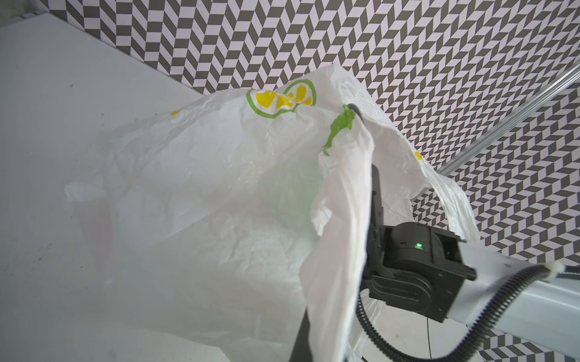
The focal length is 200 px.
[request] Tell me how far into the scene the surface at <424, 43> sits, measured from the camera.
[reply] 49.1cm.
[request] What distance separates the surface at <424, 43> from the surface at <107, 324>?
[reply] 71.6cm.
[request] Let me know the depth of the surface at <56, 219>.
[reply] 20.1cm.
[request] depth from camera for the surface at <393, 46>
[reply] 48.9cm.
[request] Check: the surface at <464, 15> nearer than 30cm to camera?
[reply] No.
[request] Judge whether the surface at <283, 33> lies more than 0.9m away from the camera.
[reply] No.
